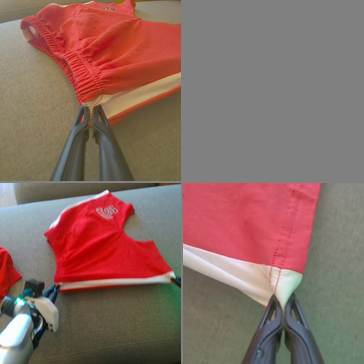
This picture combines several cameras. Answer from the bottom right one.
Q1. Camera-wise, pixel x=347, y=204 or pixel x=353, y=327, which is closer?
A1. Pixel x=353, y=327

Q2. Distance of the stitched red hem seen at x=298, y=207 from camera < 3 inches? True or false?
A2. False

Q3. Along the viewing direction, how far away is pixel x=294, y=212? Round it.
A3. 6 inches

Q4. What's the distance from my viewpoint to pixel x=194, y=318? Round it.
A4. 7 inches

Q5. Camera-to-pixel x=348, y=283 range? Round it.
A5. 6 inches

